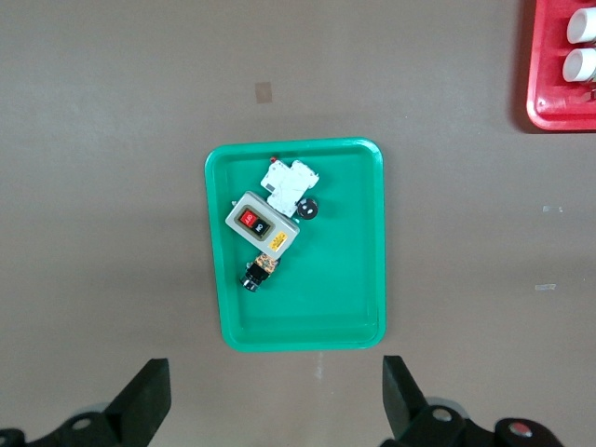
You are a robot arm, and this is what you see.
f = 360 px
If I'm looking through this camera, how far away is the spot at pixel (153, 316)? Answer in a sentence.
The camera sees the spot at pixel (153, 316) at a depth of 618 millimeters.
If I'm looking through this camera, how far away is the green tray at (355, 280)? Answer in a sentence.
The camera sees the green tray at (355, 280) at a depth of 586 millimeters.
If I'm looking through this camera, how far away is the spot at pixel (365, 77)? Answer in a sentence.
The camera sees the spot at pixel (365, 77) at a depth of 528 millimeters.
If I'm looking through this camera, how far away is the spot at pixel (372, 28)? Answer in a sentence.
The camera sees the spot at pixel (372, 28) at a depth of 515 millimeters.
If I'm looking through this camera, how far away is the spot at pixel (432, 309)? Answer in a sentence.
The camera sees the spot at pixel (432, 309) at a depth of 593 millimeters.
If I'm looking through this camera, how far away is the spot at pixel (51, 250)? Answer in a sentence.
The camera sees the spot at pixel (51, 250) at a depth of 604 millimeters.
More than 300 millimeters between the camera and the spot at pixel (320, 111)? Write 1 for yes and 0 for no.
1
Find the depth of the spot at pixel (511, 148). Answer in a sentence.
The spot at pixel (511, 148) has a depth from the camera of 538 millimeters.
